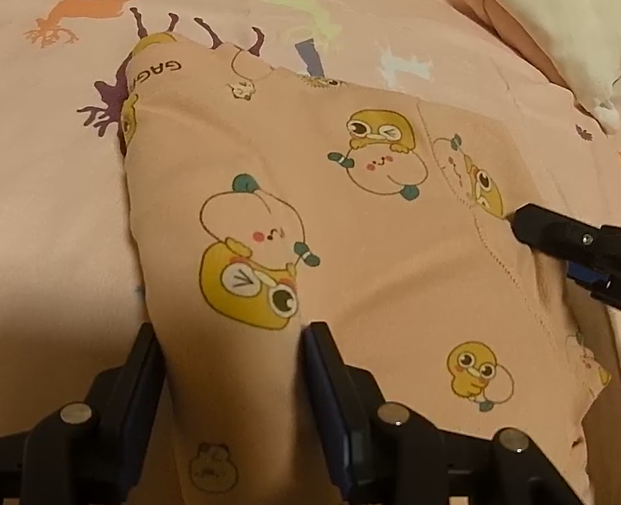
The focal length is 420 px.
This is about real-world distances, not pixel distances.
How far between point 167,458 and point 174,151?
9.7 cm

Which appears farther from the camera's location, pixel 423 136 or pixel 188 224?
pixel 423 136

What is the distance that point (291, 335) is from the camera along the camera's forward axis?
0.111 m

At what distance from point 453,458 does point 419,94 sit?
240 millimetres

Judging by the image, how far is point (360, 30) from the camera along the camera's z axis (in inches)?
10.85

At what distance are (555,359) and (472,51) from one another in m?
0.306

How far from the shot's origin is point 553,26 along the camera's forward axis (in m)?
0.359

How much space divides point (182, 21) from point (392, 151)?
0.486 ft

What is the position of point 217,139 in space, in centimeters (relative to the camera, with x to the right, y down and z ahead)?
(-3.1, -3.8, 13.2)

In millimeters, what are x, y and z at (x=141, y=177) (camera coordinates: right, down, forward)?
(-54, -24, 125)

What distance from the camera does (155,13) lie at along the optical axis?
205mm

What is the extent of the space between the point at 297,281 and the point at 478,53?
338 millimetres

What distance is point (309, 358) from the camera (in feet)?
0.342

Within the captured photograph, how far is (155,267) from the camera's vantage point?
0.364ft

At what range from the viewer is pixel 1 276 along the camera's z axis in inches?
4.33

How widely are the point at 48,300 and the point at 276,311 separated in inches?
2.93

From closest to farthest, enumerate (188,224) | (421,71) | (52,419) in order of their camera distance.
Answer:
(52,419) → (188,224) → (421,71)

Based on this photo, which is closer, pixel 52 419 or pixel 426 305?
pixel 52 419

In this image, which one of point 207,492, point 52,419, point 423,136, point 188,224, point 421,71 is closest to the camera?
point 52,419

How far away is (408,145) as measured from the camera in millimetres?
175

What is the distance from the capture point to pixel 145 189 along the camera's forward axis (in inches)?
4.80

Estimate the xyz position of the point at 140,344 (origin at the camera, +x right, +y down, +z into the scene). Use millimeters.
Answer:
(-43, 24, 98)

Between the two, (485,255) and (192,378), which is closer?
(192,378)
